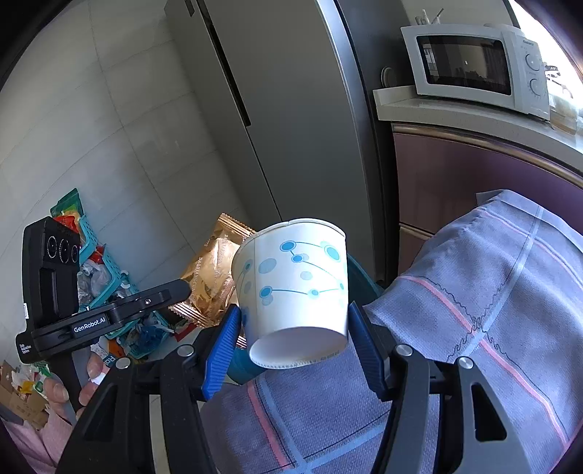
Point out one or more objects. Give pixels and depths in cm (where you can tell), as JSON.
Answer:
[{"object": "wrapper", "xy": [214, 277], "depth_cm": 19.3}, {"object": "grey checked tablecloth", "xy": [492, 291]}]

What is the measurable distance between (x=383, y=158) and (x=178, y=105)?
3.535 ft

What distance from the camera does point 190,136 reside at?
101.7cm

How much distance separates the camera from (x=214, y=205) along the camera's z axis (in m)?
1.28

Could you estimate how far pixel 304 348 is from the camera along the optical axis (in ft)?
0.35

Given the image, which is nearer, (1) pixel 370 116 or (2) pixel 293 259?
(2) pixel 293 259

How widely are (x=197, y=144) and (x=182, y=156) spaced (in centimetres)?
10.6

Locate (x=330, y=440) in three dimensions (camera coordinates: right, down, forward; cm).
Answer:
(2.4, 11.9, 10.4)

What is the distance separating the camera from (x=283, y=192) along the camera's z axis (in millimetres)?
904

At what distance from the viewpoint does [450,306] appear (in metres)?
0.14

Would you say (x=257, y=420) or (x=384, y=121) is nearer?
(x=257, y=420)

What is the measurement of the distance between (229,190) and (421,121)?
3.734 feet

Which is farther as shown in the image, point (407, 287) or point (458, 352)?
point (407, 287)

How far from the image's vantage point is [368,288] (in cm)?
25.2

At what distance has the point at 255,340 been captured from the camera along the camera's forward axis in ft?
0.32

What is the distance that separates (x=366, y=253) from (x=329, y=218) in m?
0.18

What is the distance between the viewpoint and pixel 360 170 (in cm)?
54.1

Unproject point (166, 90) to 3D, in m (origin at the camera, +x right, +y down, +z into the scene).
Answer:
(-0.678, -0.864, 0.815)
